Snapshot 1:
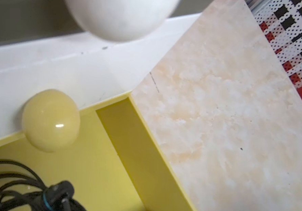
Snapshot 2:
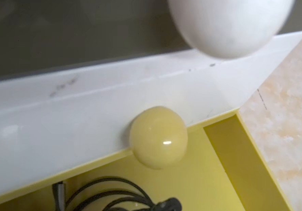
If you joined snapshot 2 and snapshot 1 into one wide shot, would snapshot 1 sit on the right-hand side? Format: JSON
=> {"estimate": "yes"}
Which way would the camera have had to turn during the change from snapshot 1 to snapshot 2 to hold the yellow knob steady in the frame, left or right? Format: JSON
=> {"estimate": "right"}
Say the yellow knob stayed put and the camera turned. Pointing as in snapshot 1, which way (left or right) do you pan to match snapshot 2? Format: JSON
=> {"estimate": "left"}
